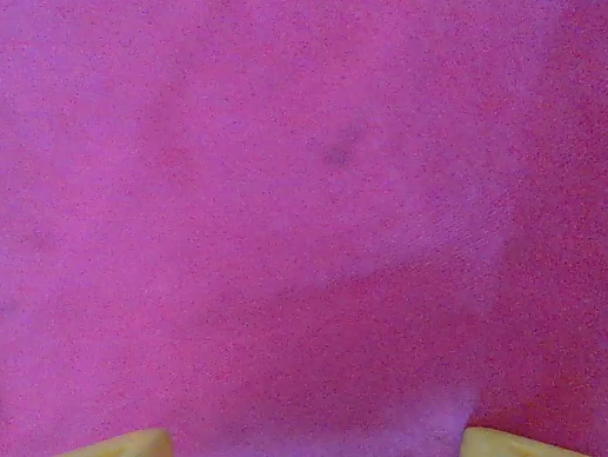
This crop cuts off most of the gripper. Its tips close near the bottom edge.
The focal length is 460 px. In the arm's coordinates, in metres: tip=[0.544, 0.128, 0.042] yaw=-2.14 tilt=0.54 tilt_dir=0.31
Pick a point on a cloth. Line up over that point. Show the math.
Cloth: at (318, 236)
Spot straight below the gripper: (339, 423)
Gap right in the picture ≈ -0.005 m
Gap up in the picture ≈ 0.043 m
Picture right, in the arm's axes = (cos(yaw), sin(yaw)) = (cos(-2.14), sin(-2.14)) = (-0.539, -0.842)
Picture up, in the arm's axes = (-sin(yaw), cos(yaw)) = (0.842, -0.539)
Move = gap right × picture right + gap up × picture up = -0.005 × (-0.539, -0.842) + 0.043 × (0.842, -0.539) = (0.039, -0.019) m
Target = tip + move = (0.544, 0.128) + (0.039, -0.019) = (0.583, 0.109) m
Length of the move = √(0.039² + (-0.019)²) = 0.043 m
Lined up before the move (within 0.02 m)? 0.043 ≥ 0.02, so no
